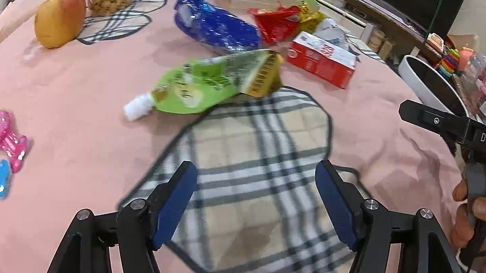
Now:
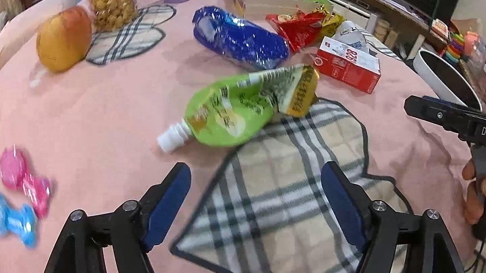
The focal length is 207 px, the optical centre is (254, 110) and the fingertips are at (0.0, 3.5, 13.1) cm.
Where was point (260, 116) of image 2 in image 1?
[219, 93]
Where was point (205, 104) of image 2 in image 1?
[169, 79]
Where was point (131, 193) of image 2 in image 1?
[96, 156]
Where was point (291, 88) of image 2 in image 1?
[253, 71]
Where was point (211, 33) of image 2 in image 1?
[189, 19]
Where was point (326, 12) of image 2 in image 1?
[308, 9]
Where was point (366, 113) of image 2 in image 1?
[335, 106]
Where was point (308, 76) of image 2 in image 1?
[271, 61]
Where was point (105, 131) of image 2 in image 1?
[82, 99]
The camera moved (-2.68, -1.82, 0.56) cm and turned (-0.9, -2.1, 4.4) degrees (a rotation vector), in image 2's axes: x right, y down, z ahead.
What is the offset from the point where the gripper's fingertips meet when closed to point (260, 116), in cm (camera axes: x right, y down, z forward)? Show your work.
Match in image 1: (219, 93)
Lens distortion: small
With the camera's turn undone = (219, 93) rotated by (0.9, 2.1, -4.4) degrees = (225, 92)
Shift in x = 225 - 260 = -35 px
Pixels from centre = 225 - 254 = -29 px
Depth = (focal length × move right - pixels from centre × move ahead) / shift = (207 × (-2.68) - (-29) × 0.56) / (-35) = (-554.76 - (-16.24)) / (-35) = -538.52 / (-35) = 15.4 cm
Right of the camera = (x - centre x) × depth / focal length = (260 - 254) × 15.4 / 207 = 0.4 cm
Down from the camera = (y - centre y) × depth / focal length = (116 - 110) × 15.4 / 207 = 0.4 cm
From the fingertips = (right, down, depth) - fingertips = (0.4, 0.4, 15.4) - (0.0, 3.5, 13.1) = (0.4, -3.1, 2.3) cm
Between the fingers? no
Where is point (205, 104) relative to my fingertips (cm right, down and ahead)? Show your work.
Match in image 1: (169, 79)
Lens distortion: too large to triangulate
Estimated depth ≈ 14.5 cm
Right of the camera = (x - centre x) × depth / focal length = (205 - 254) × 14.5 / 207 = -3.4 cm
Down from the camera = (y - centre y) × depth / focal length = (104 - 110) × 14.5 / 207 = -0.4 cm
From the fingertips = (right, down, depth) - fingertips = (-3.4, -0.4, 14.5) - (0.0, 3.5, 13.1) = (-3.4, -3.9, 1.4) cm
Between the fingers? no
